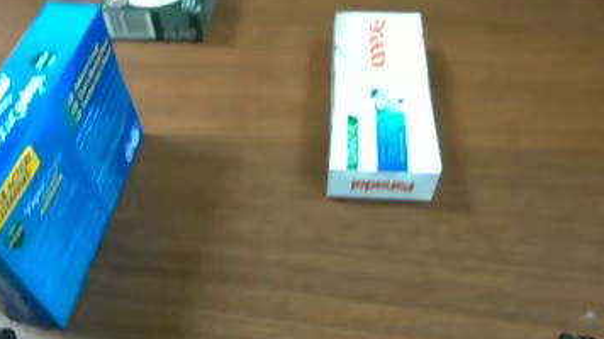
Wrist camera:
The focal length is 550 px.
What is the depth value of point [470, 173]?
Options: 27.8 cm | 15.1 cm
27.8 cm
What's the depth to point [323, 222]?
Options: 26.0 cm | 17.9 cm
26.0 cm
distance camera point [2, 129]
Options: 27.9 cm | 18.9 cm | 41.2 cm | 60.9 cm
18.9 cm
